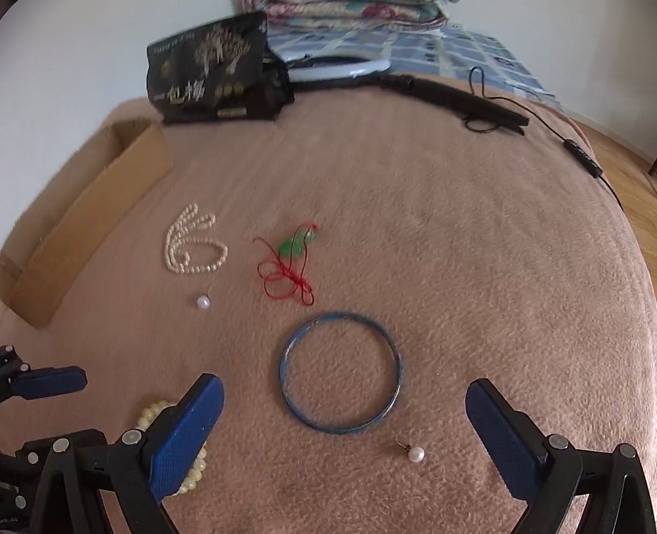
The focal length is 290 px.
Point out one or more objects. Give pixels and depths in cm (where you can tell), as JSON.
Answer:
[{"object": "pearl earring", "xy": [416, 454], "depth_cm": 12.2}, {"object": "stand", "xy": [459, 96], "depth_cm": 31.1}, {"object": "blue bangle", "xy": [339, 315]}]

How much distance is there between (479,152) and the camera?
0.266 meters

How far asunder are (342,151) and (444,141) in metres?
0.111

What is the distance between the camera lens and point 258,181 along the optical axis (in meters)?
0.258

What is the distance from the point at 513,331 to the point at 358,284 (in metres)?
0.106

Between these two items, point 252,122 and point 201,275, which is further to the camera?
point 252,122

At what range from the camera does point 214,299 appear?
0.623 ft

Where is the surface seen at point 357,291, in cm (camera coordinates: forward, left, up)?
(18.3, -1.8, -1.5)

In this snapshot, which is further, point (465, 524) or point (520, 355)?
point (520, 355)

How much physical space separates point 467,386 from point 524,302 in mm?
74

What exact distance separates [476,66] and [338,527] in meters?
0.826

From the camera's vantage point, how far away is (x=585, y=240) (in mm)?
190

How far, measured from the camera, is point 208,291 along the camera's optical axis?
7.64 inches

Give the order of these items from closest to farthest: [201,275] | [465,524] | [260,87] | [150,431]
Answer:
[150,431], [465,524], [201,275], [260,87]

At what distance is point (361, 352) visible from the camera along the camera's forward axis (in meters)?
0.160

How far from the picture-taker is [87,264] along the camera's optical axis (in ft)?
0.750

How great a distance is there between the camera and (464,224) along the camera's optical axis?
0.679 feet

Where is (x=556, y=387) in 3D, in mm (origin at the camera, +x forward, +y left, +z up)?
(130, -142, -72)
